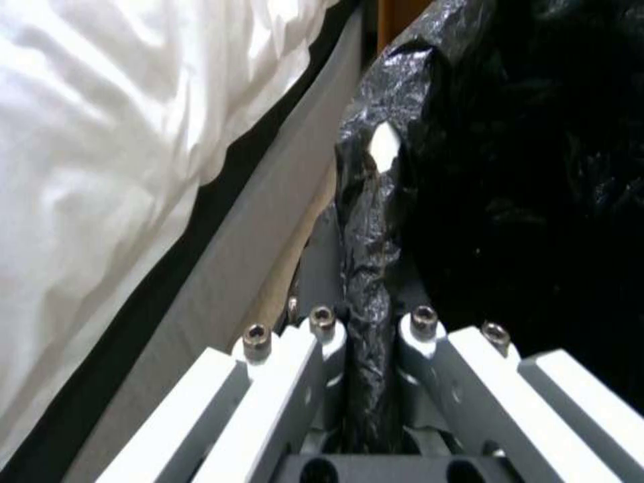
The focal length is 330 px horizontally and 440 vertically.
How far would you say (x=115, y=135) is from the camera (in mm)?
279

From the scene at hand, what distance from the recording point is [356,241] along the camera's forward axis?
0.107m

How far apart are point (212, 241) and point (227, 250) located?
0.036m

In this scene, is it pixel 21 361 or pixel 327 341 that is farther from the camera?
pixel 21 361

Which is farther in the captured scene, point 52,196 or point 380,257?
point 52,196

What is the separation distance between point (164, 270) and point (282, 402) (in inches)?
15.92

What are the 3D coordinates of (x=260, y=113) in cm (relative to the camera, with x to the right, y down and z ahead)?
(-9.9, -15.3, 52.0)

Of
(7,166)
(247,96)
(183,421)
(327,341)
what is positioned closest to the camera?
(183,421)

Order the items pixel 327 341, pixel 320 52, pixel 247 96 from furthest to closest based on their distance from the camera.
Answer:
pixel 320 52 > pixel 247 96 > pixel 327 341

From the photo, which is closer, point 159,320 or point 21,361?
point 21,361

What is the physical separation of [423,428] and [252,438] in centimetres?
5.6

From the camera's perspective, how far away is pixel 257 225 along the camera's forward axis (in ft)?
2.070

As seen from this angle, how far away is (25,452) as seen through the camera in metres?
0.285

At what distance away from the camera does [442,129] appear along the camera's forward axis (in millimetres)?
143

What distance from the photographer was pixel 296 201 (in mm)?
781

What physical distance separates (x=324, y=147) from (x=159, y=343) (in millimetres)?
604

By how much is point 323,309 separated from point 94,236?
263mm

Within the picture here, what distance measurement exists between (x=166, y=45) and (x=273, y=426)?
336 mm

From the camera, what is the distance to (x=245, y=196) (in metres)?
0.595

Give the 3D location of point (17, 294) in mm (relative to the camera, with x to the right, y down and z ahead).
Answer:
(-211, 27, 223)

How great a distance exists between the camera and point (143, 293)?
1.292 feet

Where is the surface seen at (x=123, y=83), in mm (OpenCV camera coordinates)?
(-173, -103, 280)

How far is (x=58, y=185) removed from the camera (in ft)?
0.787
